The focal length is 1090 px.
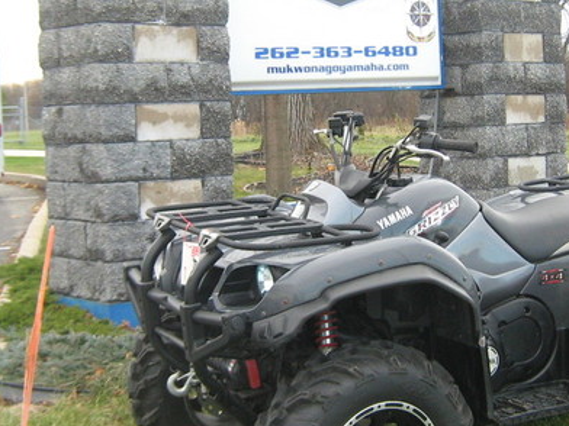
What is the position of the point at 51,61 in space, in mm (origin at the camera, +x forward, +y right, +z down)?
(7633, -1616, -1053)

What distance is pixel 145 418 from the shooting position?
16.4ft

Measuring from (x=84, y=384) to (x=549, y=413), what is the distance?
9.86 ft

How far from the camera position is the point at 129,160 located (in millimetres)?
7417

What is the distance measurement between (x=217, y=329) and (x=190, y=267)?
1.02 ft

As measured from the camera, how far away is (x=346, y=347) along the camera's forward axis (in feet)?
13.5

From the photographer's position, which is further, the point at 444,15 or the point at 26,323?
the point at 444,15

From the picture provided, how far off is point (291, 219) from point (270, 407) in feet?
2.76

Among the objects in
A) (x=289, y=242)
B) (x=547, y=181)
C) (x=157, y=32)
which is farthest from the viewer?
(x=157, y=32)

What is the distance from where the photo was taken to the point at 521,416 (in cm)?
442

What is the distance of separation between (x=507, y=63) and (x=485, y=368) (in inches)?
209

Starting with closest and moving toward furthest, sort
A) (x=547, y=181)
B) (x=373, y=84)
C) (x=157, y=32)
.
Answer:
(x=547, y=181), (x=157, y=32), (x=373, y=84)

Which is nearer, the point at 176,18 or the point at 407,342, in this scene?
the point at 407,342

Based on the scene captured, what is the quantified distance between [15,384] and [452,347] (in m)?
3.06

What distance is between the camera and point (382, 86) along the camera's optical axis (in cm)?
898

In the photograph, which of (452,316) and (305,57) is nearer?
(452,316)

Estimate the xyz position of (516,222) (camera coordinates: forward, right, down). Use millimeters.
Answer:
(4714, 1010, 41)

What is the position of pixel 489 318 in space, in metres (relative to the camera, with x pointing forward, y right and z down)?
(4.56, 0.87, 0.44)

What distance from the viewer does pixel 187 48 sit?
24.9 feet

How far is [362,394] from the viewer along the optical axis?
392 centimetres

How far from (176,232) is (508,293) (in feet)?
4.68

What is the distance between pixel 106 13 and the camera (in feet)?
23.8

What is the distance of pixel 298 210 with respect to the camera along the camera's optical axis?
4.93 metres
